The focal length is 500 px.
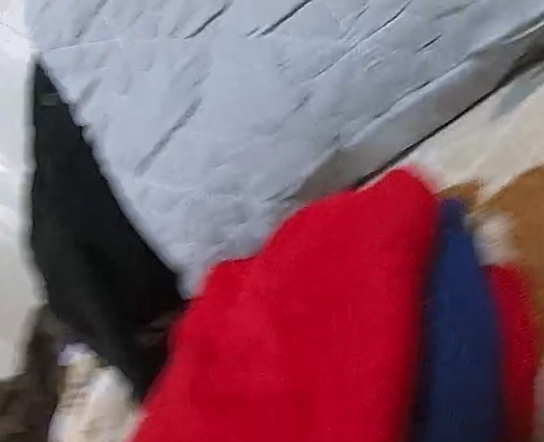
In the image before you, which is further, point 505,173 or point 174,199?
point 174,199

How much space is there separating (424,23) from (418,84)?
0.103 feet

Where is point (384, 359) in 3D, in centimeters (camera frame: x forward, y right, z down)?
(11.0, 2.6, 3.2)

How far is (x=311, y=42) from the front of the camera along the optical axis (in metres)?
0.244

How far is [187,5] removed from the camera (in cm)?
28.3

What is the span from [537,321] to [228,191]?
8.00 inches

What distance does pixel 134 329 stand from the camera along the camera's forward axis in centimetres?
39.7

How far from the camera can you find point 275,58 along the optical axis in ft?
0.841

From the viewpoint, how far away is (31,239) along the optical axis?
0.508 m

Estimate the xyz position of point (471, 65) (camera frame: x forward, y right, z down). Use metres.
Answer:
(0.219, 0.087, -0.078)

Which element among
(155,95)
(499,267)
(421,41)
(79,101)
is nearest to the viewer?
(499,267)

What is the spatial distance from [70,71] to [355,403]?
34.3cm

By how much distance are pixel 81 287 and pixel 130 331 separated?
2.15 inches

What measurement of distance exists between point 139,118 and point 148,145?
0.020 m

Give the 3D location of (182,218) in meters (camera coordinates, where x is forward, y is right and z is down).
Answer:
(0.319, -0.057, -0.003)

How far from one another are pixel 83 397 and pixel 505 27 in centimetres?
62.6

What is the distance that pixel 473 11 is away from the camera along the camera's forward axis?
0.205 metres

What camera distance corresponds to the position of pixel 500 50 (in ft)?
0.690

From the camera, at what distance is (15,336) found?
116.2 cm

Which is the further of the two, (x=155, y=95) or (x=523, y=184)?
(x=155, y=95)

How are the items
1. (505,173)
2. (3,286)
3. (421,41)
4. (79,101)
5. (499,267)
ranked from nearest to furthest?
(499,267), (505,173), (421,41), (79,101), (3,286)

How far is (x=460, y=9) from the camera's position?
0.207 meters

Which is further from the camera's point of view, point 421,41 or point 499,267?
point 421,41
